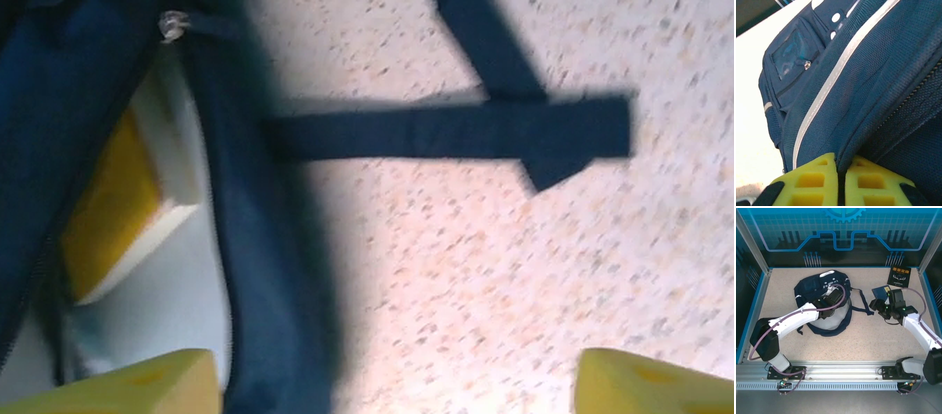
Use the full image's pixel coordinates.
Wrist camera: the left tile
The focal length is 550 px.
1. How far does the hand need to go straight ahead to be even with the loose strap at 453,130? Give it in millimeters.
155 mm in the pointing direction.
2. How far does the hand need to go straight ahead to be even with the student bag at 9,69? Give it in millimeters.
141 mm in the pointing direction.
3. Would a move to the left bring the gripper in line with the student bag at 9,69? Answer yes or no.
yes
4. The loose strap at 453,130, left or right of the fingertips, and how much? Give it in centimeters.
Maybe 2.7 cm right.
